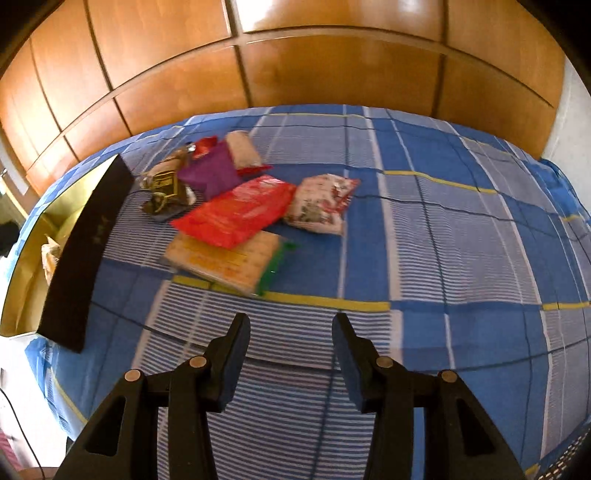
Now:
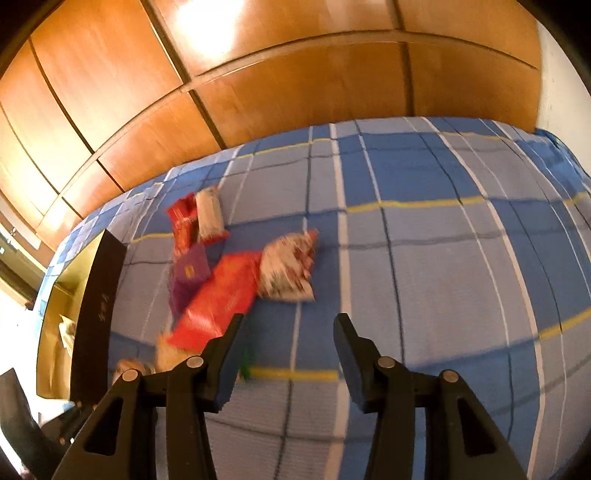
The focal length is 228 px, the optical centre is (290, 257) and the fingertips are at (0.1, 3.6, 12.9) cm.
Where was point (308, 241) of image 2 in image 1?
[348, 186]
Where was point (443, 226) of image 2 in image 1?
[465, 203]
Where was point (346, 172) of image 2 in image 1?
[382, 144]
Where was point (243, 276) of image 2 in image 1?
[275, 193]
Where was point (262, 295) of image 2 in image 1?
[288, 218]
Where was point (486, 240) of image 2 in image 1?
[498, 221]
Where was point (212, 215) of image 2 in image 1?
[242, 150]
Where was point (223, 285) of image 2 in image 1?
[251, 195]
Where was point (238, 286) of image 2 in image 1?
[268, 200]
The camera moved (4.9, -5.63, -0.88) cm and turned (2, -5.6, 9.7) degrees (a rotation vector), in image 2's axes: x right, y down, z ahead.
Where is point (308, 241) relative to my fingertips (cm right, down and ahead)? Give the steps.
Match in image 1: (348, 186)
Lens distortion: too large to triangulate
Depth ≈ 19.3 cm
Right of the camera = (x - centre x) * depth / focal length = (308 - 290) * 19.3 / 228 = 1.5 cm
Down from the camera = (y - centre y) * depth / focal length = (241 - 257) * 19.3 / 228 = -1.4 cm
From the fingertips = (right, down, depth) - fingertips = (1.5, -1.4, 19.3) - (0.1, 3.6, 12.9) = (1.4, -5.0, 6.4) cm
Between the fingers? no
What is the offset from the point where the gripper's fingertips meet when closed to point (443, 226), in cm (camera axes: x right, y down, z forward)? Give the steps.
Match in image 1: (465, 203)
Lens distortion: too large to triangulate
Depth ≈ 18.0 cm
Right of the camera ≈ 14.5 cm
Down from the camera ≈ -2.9 cm
From the fingertips = (right, down, depth) - fingertips = (14.5, -2.9, 18.0) - (0.1, 3.6, 12.9) = (14.4, -6.5, 5.1) cm
Between the fingers? no
